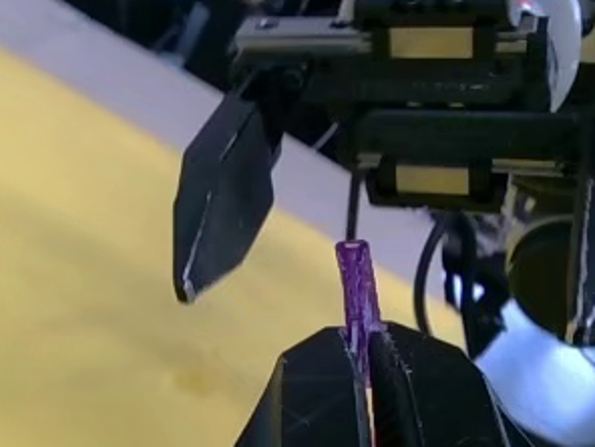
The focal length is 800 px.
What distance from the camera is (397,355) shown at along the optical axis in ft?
0.267

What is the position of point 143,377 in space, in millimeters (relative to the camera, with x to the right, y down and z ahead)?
(-65, 65, 330)

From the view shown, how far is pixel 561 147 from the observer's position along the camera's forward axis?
0.636 feet

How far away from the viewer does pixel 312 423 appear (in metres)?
0.070

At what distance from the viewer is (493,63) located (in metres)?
0.188

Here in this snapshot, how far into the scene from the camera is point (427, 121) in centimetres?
19.8

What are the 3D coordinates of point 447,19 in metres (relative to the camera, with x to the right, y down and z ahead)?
(0.033, -0.045, 0.181)

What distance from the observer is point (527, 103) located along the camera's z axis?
0.634ft

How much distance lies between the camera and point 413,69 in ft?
0.634

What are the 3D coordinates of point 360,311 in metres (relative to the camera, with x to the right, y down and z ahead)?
(0.008, 0.011, 0.096)

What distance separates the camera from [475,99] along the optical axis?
19.3 cm

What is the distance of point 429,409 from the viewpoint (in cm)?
7.2
